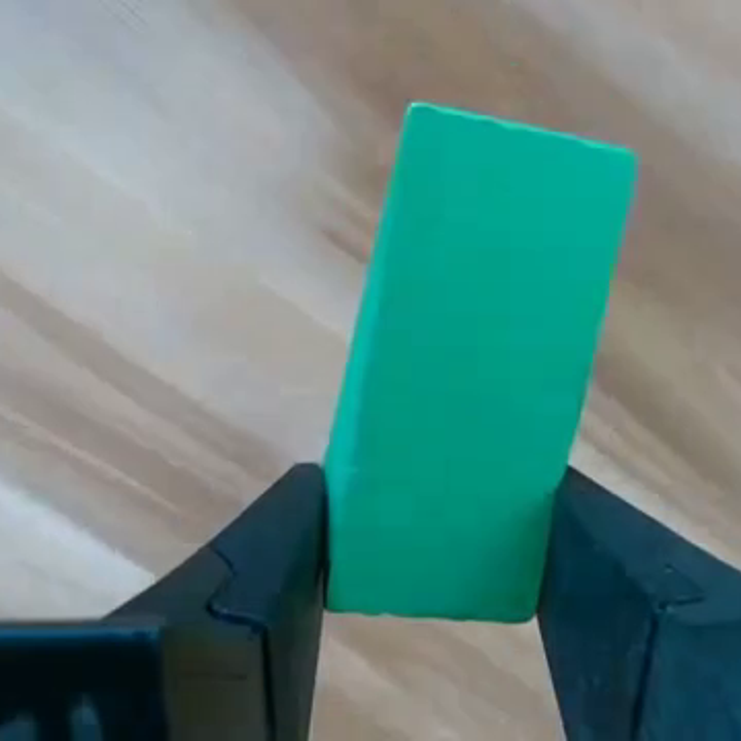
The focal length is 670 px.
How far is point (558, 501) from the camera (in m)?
0.086
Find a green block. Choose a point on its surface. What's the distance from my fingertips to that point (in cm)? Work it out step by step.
Where the fingertips would meet: at (423, 487), depth ≈ 10.9 cm
Green block: at (507, 194), depth ≈ 8.0 cm
Forward = object depth - fingertip depth = 8.0 - 10.9 = -2.9 cm
Right of the fingertips ≈ 0.7 cm
Down from the fingertips ≈ -4.0 cm
Distance = √(forward² + right² + down²) = √((-2.9)² + 0.7² + (-4.0)²) = 5.0 cm
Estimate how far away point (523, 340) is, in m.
0.083
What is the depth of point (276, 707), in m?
0.069
